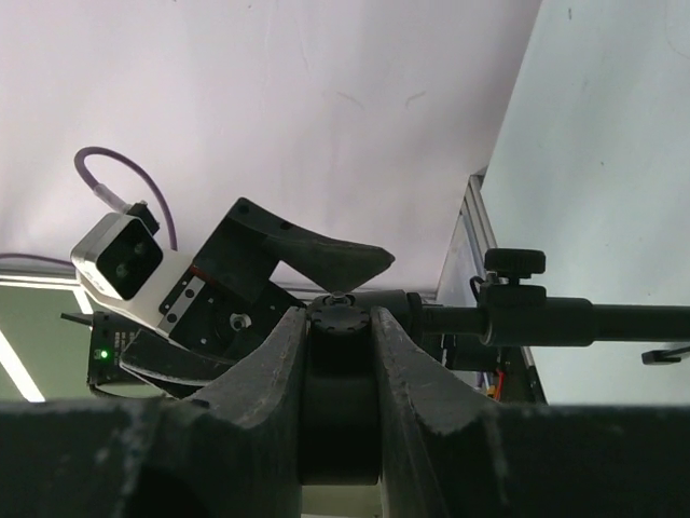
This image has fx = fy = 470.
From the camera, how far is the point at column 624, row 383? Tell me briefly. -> Around 33.1 cm.
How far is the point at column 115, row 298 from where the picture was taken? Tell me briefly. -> Depth: 28.6 cm.
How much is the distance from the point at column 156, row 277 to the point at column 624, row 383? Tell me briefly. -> Looks like 33.4 cm.
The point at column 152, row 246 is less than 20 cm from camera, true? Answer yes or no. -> no
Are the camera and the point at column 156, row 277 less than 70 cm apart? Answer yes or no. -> yes
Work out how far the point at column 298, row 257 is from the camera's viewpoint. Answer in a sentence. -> I'd say 31.8 cm.
